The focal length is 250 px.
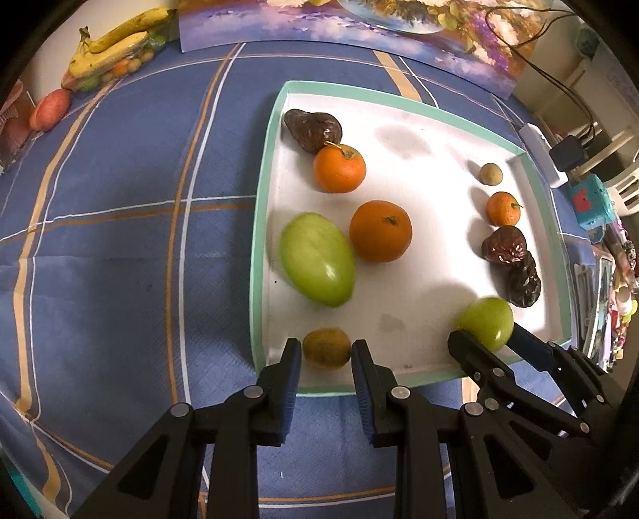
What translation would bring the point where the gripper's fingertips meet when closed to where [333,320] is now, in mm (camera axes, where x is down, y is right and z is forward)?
(-10, 6, 16)

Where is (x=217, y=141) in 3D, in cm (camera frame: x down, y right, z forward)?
(-11.3, -8.7, 16.4)

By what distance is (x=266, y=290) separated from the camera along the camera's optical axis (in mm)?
136

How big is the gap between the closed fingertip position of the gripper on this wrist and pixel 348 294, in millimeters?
31

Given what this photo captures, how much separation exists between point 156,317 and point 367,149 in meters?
0.202

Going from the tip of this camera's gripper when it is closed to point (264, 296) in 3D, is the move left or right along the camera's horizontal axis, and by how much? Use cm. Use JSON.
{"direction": "left", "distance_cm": 3.1}

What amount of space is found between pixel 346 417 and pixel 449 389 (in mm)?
78

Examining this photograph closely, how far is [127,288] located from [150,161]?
110 millimetres

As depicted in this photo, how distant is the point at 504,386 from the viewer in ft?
0.271

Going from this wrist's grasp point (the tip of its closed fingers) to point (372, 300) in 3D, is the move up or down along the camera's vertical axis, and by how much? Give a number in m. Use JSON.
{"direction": "up", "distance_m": 0.022}

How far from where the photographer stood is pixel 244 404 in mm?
67

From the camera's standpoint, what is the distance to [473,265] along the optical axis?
0.172 meters

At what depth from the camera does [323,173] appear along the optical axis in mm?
145

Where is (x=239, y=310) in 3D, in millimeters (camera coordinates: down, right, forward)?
(18, -50, 141)

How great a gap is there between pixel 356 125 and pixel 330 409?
22.3cm

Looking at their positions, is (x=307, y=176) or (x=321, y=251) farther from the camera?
(x=307, y=176)

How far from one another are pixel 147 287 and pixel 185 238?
0.043 m

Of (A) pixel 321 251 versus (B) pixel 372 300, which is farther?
(B) pixel 372 300

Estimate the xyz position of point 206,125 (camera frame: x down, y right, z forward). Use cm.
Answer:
(-13.6, -10.2, 16.6)

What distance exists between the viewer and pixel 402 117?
189 mm

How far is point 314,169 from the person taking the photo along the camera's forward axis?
149mm

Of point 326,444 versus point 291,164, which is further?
point 291,164

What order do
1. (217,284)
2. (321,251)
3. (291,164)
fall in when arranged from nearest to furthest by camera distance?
1. (321,251)
2. (217,284)
3. (291,164)

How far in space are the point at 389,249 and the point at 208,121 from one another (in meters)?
0.189

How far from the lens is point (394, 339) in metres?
0.150

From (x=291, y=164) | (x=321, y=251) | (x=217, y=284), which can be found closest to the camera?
(x=321, y=251)

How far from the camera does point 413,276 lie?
16.1 centimetres
